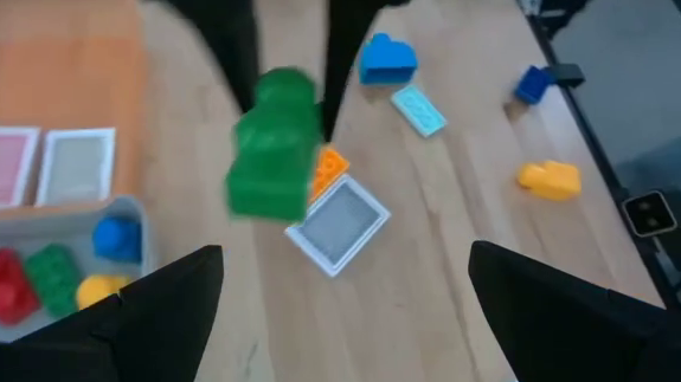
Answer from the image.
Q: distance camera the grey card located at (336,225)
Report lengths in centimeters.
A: 38.7 cm
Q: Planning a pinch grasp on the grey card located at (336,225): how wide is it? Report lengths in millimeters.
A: 64 mm
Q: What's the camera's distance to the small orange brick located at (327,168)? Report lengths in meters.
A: 0.404 m
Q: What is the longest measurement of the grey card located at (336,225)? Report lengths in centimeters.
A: 9.1 cm
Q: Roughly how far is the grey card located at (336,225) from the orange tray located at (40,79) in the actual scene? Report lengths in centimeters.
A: 36.8 cm
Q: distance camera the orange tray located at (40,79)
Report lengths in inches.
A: 16.8 in
